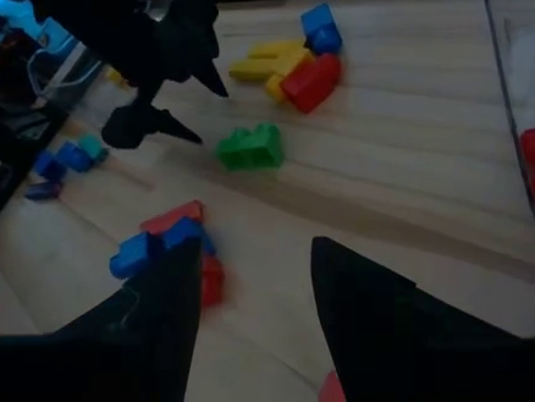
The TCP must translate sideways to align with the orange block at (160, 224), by 8 cm to the left.
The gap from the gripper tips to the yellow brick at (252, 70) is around 39 cm.
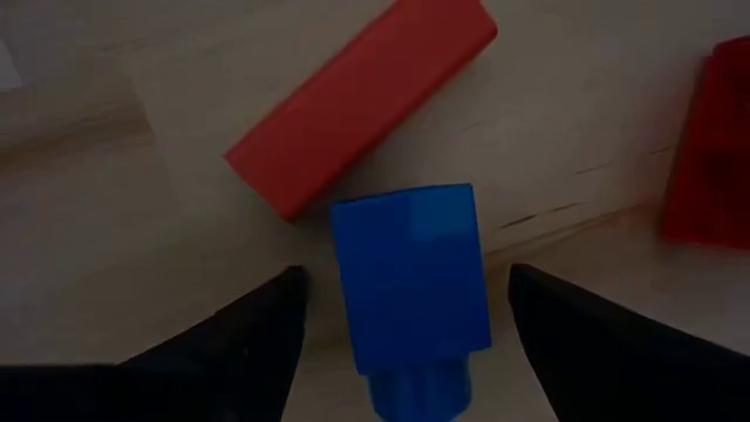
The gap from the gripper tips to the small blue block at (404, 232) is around 3 cm.
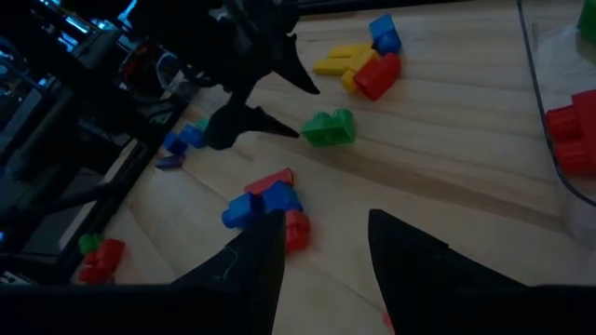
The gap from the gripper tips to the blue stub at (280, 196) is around 27 cm.
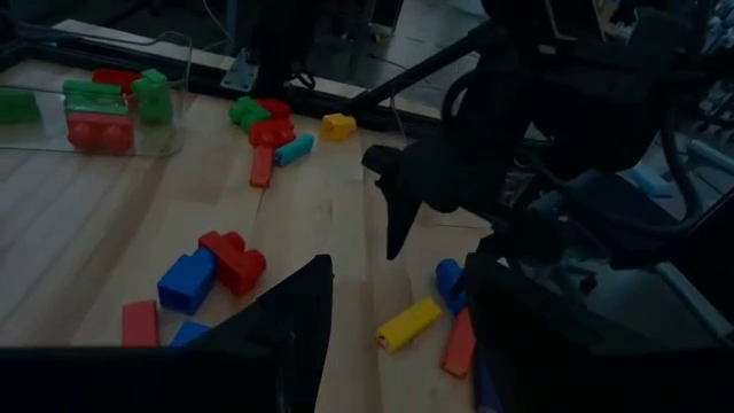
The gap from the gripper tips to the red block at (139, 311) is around 29 cm.
